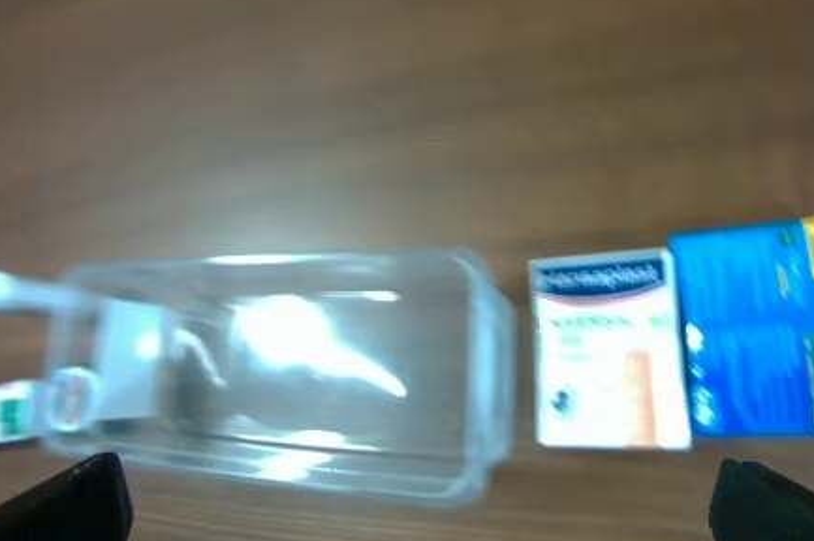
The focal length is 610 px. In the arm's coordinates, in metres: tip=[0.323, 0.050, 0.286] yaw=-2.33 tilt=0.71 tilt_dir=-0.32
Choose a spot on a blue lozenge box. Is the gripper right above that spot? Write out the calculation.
Blue lozenge box: pixel (773, 387)
Spot straight below the gripper: (601, 419)
Error right in the image ≈ 0.087 m
Error up in the image ≈ 0.018 m
Image right, in the arm's axes = (cos(yaw), sin(yaw)) = (cos(-2.33), sin(-2.33)) = (-0.688, -0.725)
Image up, in the arm's axes = (-sin(yaw), cos(yaw)) = (0.725, -0.688)
Move = error right × image right + error up × image up = 0.087 × (-0.688, -0.725) + 0.018 × (0.725, -0.688) = (-0.047, -0.075) m
Target = tip + move = (0.323, 0.050) + (-0.047, -0.075) = (0.276, -0.025) m
Distance to move = √((-0.047)² + (-0.075)²) = 0.089 m
Lined up (within 0.02 m)? 0.089 ≥ 0.02, so no
